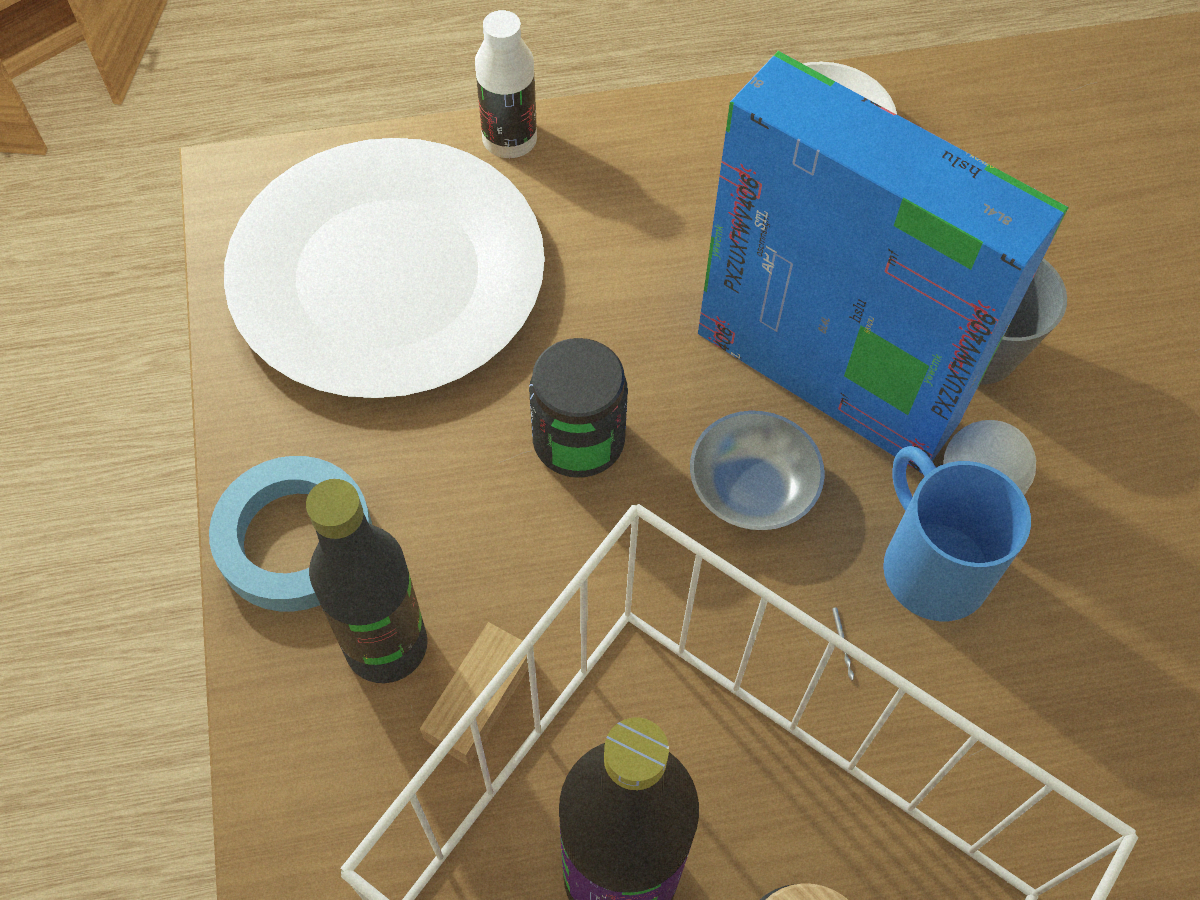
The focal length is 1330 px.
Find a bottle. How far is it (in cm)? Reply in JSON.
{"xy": [627, 817], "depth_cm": 66.8}
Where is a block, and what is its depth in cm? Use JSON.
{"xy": [468, 689], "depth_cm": 91.4}
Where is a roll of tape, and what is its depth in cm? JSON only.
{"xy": [240, 515], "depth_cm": 97.9}
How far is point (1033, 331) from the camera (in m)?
1.048
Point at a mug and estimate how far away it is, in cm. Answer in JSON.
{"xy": [960, 527], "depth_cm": 99.6}
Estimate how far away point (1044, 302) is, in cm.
103.3
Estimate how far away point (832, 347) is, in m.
0.978
